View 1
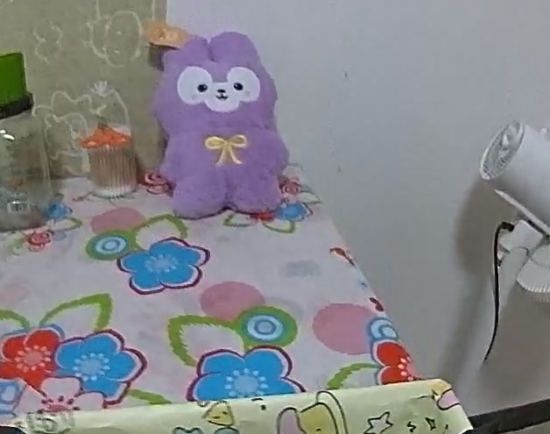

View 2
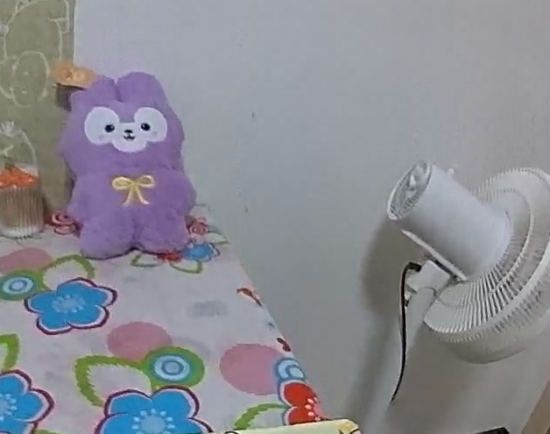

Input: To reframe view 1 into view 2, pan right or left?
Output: right
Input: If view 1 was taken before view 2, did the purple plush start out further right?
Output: yes
